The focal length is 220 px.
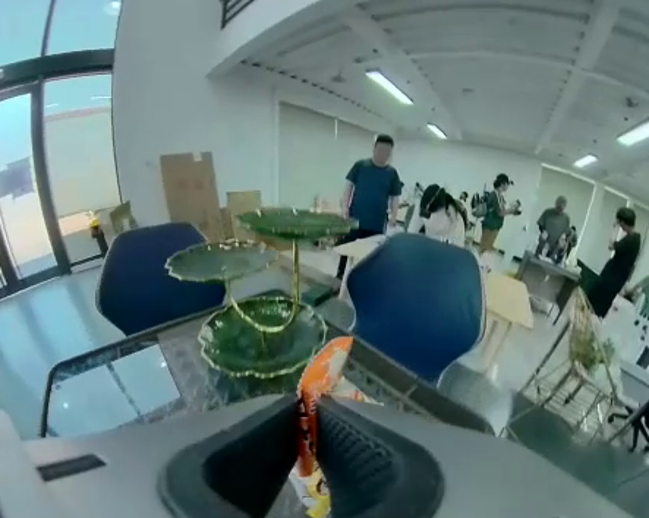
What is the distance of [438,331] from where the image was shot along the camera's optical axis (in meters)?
0.577

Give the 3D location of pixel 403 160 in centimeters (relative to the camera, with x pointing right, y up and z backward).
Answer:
(210.0, 266.0, -564.7)

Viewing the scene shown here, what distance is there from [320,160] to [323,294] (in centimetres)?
358.3

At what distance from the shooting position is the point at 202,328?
0.386 m

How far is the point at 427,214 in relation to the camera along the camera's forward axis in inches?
71.75

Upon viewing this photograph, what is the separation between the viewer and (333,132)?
14.825ft

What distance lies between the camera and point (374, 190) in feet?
7.099

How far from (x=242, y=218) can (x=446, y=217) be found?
6.162ft

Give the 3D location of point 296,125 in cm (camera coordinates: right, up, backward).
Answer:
(-47.7, 246.6, -380.6)

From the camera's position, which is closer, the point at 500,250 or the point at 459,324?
the point at 459,324

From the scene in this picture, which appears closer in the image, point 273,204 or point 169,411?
point 169,411

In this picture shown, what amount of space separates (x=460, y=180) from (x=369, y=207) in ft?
13.623

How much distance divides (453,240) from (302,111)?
11.736 feet

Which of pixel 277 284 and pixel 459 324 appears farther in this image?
pixel 277 284

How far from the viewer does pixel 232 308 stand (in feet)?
1.541

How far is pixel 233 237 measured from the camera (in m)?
3.396

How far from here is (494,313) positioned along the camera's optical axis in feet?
3.482

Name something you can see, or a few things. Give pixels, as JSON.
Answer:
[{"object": "orange packet", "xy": [318, 369]}]
